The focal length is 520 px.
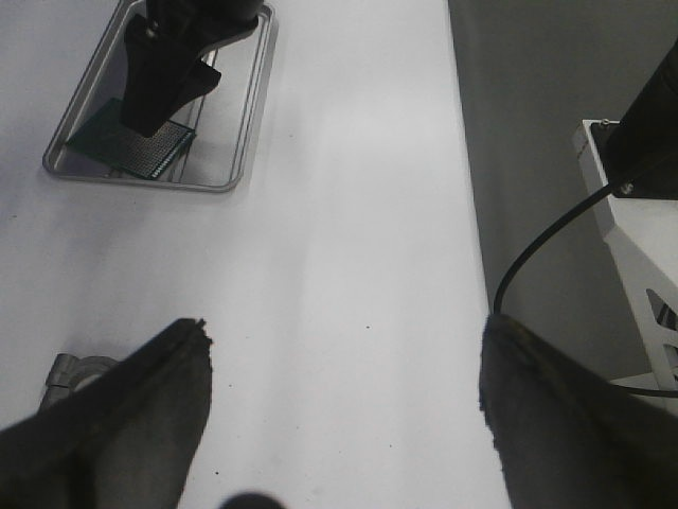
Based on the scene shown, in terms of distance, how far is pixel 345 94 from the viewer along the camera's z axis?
46.5cm

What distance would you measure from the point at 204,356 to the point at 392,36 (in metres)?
0.47

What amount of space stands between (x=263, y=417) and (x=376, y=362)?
7.7cm

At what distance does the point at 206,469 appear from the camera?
28.9 centimetres

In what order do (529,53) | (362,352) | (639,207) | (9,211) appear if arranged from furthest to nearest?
(529,53)
(639,207)
(9,211)
(362,352)

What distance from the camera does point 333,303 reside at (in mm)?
350

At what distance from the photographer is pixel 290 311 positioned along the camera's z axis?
1.131 feet

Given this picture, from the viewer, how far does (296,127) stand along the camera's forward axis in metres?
0.44

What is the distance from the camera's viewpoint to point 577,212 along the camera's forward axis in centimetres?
35.6

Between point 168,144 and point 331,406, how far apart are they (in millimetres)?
238

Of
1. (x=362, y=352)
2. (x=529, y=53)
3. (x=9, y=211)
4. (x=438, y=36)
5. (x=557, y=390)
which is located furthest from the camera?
(x=529, y=53)

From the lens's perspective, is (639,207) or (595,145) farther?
(595,145)

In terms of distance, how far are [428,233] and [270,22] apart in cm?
26.9

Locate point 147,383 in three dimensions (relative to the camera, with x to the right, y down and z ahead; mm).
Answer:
(-31, 25, 85)

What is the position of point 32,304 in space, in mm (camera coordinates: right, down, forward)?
(-196, 47, 334)

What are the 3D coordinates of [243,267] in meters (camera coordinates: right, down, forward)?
(-0.067, 0.026, 0.361)

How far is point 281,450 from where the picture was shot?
0.30 metres

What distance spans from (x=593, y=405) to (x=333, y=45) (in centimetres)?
47.5

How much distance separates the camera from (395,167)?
42.2 centimetres

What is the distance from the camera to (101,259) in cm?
35.6

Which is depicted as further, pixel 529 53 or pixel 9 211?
pixel 529 53

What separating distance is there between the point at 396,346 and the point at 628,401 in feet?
0.87

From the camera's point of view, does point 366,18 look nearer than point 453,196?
No
